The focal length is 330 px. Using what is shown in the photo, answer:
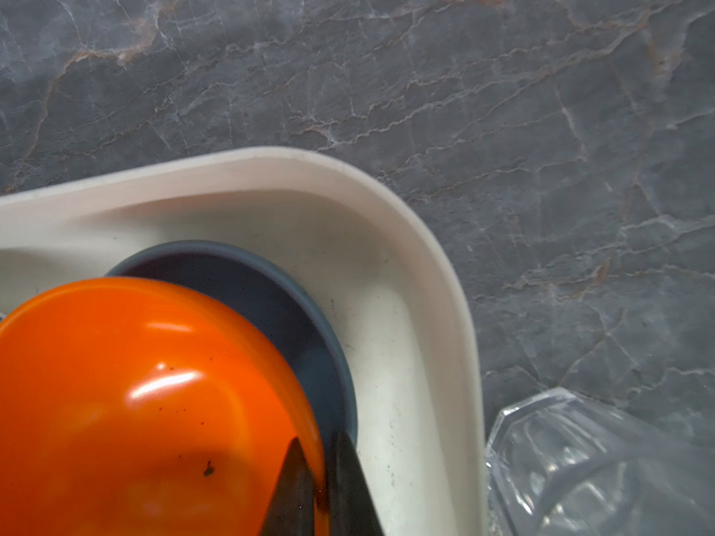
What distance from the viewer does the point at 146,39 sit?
15.3 cm

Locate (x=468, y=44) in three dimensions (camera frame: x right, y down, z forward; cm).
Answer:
(4.7, -9.2, 14.9)

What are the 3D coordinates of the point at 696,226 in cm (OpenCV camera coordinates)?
(13.4, -1.6, 14.9)

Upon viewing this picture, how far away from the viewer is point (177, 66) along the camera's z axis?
15.3 cm

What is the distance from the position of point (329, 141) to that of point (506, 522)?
181 millimetres

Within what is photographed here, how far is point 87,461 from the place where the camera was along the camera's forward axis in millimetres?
104

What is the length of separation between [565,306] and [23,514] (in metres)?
0.209

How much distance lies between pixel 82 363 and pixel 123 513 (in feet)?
0.181

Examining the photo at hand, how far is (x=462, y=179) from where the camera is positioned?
0.495 ft

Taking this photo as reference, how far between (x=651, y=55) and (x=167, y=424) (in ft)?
0.769

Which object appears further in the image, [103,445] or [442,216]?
[442,216]

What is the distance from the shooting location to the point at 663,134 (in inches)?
5.82

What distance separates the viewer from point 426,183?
0.152m

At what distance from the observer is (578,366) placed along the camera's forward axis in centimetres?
15.3

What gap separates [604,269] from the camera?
151mm

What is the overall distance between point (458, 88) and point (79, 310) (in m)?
0.165

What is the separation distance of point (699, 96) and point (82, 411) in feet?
0.847

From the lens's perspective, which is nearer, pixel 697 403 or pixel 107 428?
pixel 107 428

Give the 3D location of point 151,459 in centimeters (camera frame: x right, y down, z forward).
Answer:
(-7.8, 6.7, 11.4)

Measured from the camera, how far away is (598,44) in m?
0.147
